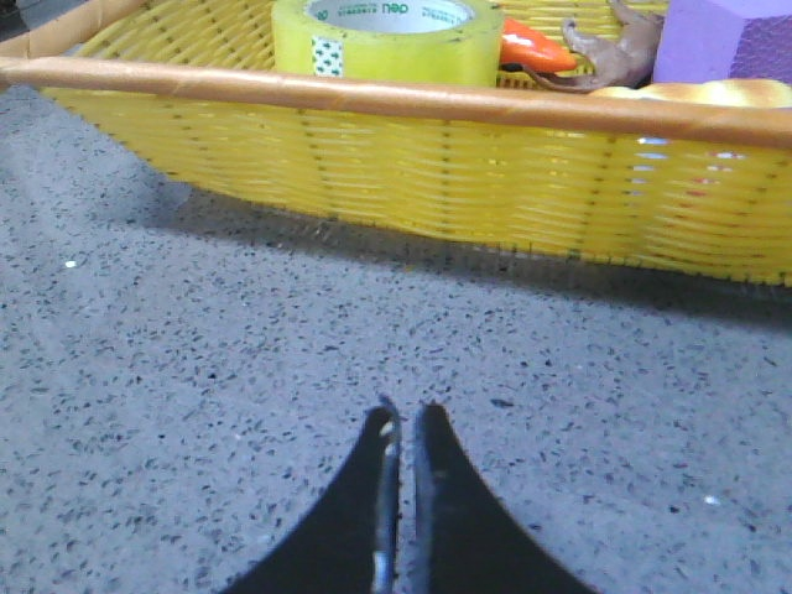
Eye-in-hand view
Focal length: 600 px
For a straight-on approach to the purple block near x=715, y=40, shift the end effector 5.8 in to the right and 3.0 in up.
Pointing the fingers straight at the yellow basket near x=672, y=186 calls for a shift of 3.1 in to the right and 1.4 in up.
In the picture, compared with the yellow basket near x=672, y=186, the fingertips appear lower.
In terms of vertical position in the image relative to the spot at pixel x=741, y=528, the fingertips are further up.
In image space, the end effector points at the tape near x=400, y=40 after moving up.
